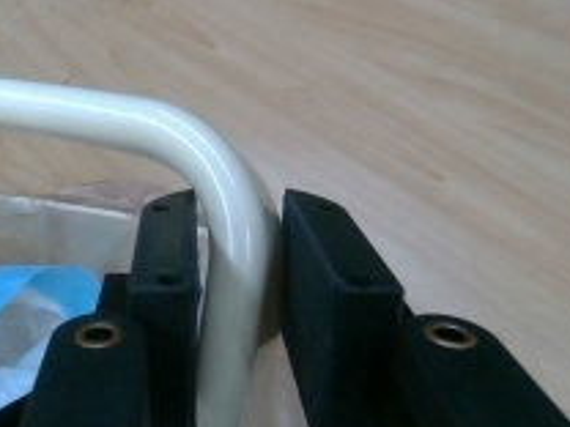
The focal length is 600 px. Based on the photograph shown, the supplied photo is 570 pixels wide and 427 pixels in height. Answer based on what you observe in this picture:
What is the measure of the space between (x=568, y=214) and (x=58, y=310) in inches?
10.67

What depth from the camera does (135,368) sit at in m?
0.06

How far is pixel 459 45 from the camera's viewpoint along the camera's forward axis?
403 millimetres

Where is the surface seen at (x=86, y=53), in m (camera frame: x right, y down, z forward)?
(-0.144, -0.117, 0.415)

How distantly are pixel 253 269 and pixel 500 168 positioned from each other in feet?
0.95

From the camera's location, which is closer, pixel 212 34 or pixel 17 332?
pixel 17 332

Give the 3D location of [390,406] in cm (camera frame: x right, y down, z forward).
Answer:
(1.3, 2.4, 7.8)

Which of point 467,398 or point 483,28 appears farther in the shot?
point 483,28

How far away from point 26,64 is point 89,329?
1.314 feet

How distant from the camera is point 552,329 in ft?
0.99

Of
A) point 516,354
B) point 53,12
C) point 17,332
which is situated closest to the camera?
point 17,332

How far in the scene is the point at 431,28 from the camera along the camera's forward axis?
41.2 centimetres

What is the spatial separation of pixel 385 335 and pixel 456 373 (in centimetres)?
1.1

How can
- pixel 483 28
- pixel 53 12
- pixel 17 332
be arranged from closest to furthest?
pixel 17 332 < pixel 483 28 < pixel 53 12

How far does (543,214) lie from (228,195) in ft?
0.93

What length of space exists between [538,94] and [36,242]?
0.31 metres

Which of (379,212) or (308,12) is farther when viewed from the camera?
(308,12)

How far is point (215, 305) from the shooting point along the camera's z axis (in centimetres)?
8.9

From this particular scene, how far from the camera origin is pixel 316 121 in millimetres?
375

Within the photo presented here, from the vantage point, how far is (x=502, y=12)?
41.7 centimetres

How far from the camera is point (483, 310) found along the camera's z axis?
0.31 meters

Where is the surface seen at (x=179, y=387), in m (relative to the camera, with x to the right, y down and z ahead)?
(-0.014, 0.023, 0.077)

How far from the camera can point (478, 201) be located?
341 millimetres
